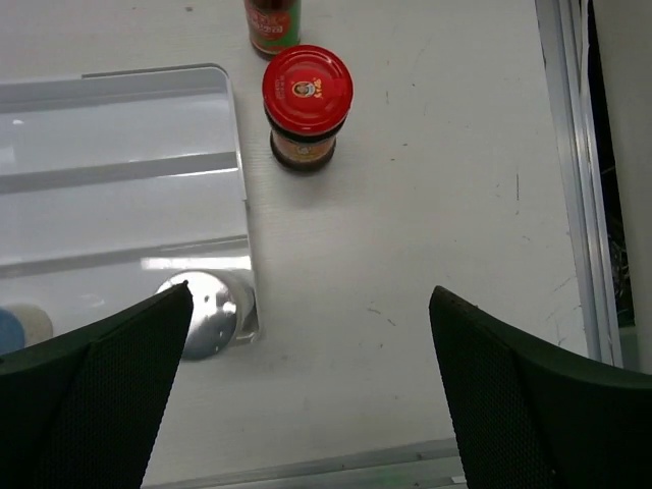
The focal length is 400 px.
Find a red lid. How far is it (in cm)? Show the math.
Pixel: (307, 80)
Endpoints: (263, 90), (352, 90)
Span in pixels = 352 − 263 = 89 px
True span ≈ 6.4 cm
Distance from the camera = focal length × true span / span in pixels = 400 × 6.4 / 89 = 28.8 cm
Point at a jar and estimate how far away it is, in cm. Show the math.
Pixel: (272, 19)
Endpoints: (249, 28), (299, 28)
Span in pixels = 299 − 249 = 50 px
True span ≈ 4.7 cm
Distance from the camera = focal length × true span / span in pixels = 400 × 4.7 / 50 = 37.6 cm
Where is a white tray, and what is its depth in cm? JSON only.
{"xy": [123, 196], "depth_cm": 39.3}
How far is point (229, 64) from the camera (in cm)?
41.7
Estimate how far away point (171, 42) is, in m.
0.412
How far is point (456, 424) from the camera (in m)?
0.119
